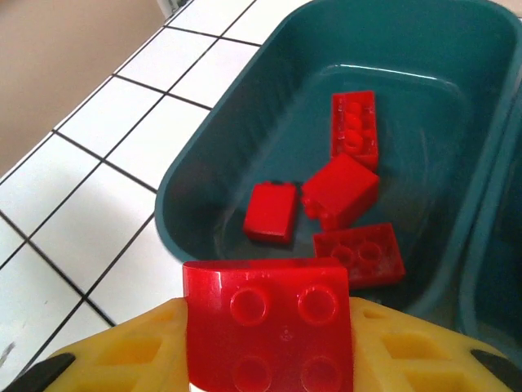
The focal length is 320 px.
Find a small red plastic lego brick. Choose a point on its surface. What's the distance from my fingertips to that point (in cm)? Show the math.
Where the fingertips would meet: at (267, 318), depth ≈ 9.3 cm
Small red plastic lego brick: at (367, 249), depth ≈ 19.0 cm
Forward = object depth − fingertip depth = 19.0 − 9.3 = 9.7 cm
Right of the fingertips ≈ 6.1 cm
Down from the fingertips ≈ -0.5 cm
Total distance = √(forward² + right² + down²) = √(9.7² + 6.1² + (-0.5)²) = 11.5 cm
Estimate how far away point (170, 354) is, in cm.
6.3
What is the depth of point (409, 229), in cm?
21.0
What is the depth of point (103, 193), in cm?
30.1
